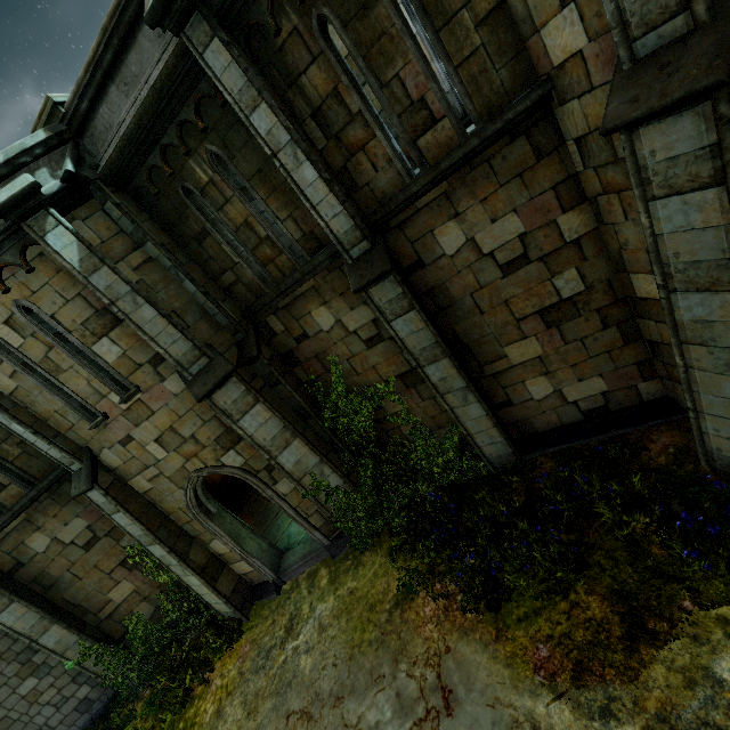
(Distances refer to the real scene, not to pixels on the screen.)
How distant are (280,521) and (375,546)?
4766 mm

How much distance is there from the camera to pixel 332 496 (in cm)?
855

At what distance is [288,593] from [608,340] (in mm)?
9592

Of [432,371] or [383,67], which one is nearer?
[383,67]

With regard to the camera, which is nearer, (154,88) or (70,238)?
(154,88)

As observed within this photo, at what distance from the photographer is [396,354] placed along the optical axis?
7.82 metres

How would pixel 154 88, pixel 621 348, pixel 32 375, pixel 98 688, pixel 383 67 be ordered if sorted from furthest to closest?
1. pixel 98 688
2. pixel 32 375
3. pixel 621 348
4. pixel 154 88
5. pixel 383 67

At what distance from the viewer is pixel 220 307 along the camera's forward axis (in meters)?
7.87

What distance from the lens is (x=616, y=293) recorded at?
602cm

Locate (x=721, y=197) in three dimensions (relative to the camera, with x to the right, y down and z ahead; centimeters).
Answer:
(347, -162, 355)

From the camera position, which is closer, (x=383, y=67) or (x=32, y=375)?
(x=383, y=67)

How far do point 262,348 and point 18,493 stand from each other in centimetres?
771

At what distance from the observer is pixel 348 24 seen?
5.01m

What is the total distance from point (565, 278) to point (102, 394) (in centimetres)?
926

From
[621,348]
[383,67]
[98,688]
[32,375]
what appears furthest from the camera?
[98,688]

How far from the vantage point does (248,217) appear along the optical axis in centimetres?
699

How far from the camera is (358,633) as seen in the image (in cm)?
734

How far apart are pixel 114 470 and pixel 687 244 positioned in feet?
37.1

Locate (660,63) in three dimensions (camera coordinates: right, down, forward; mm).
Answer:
(2721, -2774, 3355)

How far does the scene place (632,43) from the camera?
3.50 m

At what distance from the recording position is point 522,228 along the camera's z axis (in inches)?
232

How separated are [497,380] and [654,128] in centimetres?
469

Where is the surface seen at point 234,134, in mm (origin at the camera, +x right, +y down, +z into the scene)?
(-2204, -3898, 6160)
